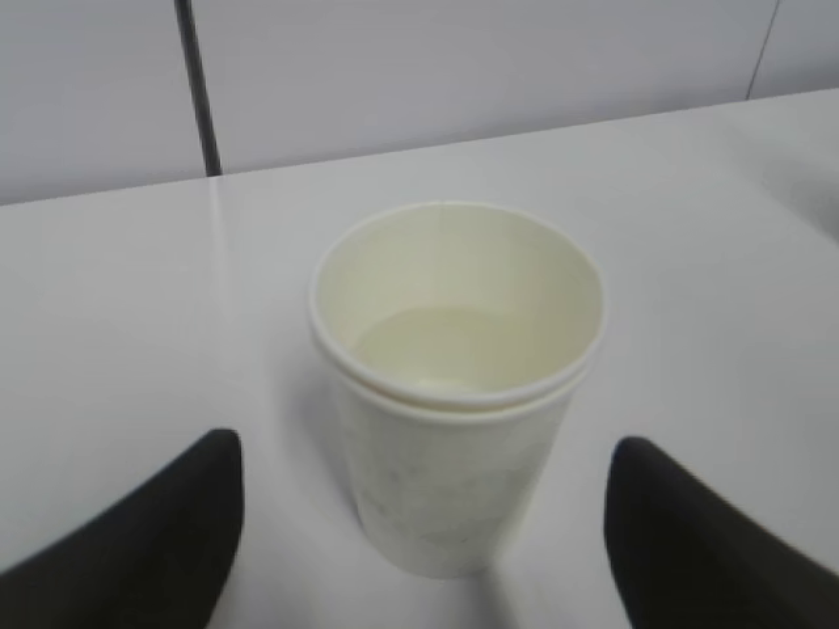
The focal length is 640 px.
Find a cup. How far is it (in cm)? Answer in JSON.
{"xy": [459, 313], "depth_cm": 20.2}
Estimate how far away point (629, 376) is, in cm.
26.4
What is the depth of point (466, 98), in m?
0.41
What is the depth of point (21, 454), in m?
0.23
